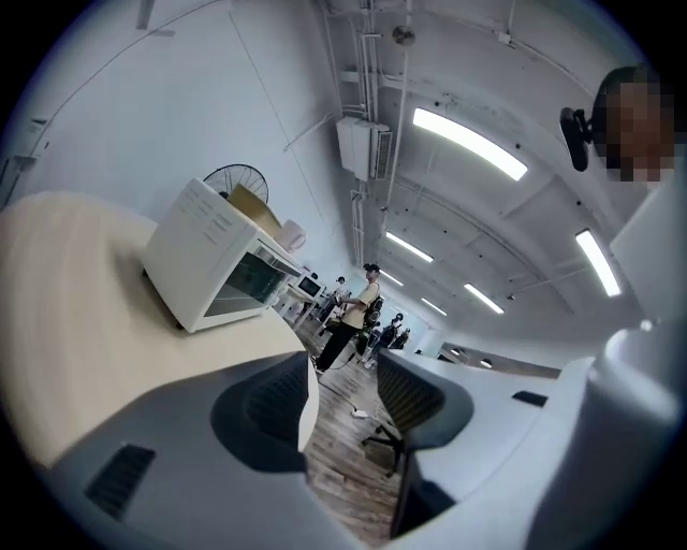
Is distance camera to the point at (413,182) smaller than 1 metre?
no
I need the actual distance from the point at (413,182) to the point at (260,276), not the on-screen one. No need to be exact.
3.0 metres
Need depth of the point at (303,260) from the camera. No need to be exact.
3.6 metres
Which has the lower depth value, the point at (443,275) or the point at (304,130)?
the point at (304,130)
